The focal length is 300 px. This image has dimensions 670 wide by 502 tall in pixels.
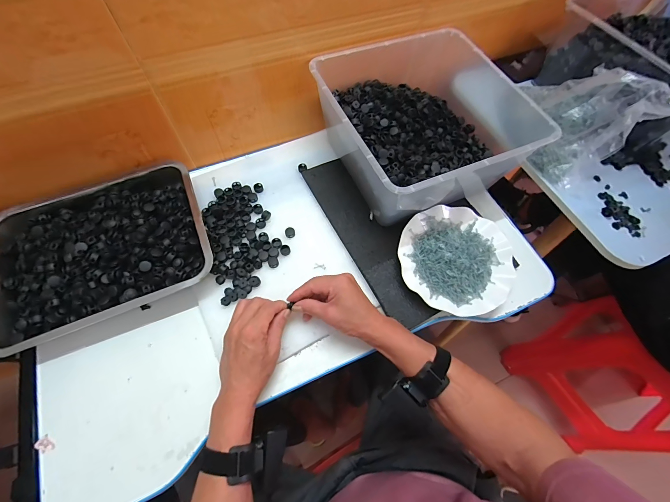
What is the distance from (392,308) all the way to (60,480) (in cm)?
48.6

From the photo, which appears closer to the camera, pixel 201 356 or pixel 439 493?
pixel 439 493

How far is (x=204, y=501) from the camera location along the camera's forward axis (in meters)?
0.314

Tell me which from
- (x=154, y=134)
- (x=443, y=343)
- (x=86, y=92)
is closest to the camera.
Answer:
(x=86, y=92)

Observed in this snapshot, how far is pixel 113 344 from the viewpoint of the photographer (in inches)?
17.16

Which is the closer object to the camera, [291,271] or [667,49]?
[291,271]

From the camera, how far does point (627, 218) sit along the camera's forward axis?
0.490 meters

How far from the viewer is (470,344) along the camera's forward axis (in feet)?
3.952

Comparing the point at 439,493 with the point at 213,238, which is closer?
the point at 439,493

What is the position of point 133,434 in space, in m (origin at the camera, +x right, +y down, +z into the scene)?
(-0.269, 0.245, 0.399)

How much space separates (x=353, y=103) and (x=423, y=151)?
6.15 inches

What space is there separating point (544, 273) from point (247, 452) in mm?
534

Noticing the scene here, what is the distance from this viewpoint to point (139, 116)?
0.468 meters

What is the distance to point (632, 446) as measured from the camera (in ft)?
2.541

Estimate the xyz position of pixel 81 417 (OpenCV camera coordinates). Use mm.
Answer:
(-339, 224, 401)

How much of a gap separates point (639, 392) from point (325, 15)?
1.444 metres

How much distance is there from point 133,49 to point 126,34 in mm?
19

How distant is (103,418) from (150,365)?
0.262ft

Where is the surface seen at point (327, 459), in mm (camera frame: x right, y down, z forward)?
(-23, 614, 879)

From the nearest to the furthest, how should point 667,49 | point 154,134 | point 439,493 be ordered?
point 439,493, point 154,134, point 667,49

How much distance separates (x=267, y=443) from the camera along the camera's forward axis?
1.239 feet

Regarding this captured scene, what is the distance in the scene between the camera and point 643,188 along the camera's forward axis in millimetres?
536

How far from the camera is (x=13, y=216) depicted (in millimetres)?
486
